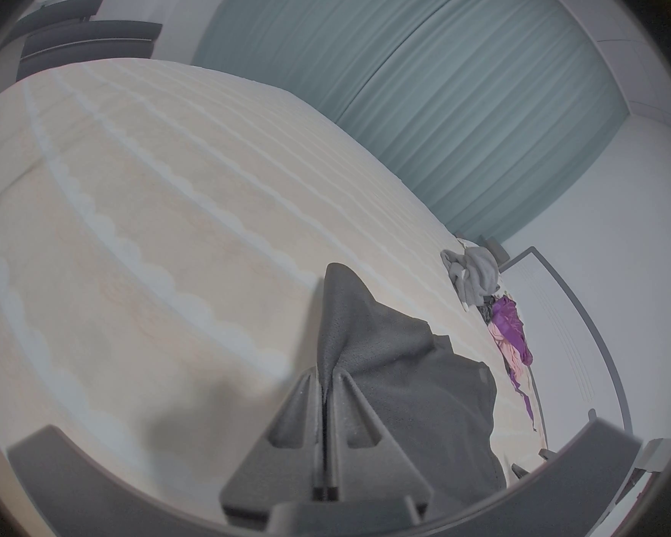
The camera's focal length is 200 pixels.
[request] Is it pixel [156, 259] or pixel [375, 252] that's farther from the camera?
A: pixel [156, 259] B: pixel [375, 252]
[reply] B
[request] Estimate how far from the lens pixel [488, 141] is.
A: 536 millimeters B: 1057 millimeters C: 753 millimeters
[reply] B
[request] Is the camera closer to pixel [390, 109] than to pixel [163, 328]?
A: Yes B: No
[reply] B
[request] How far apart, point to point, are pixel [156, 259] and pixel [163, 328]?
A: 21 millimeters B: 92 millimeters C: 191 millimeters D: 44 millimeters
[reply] D
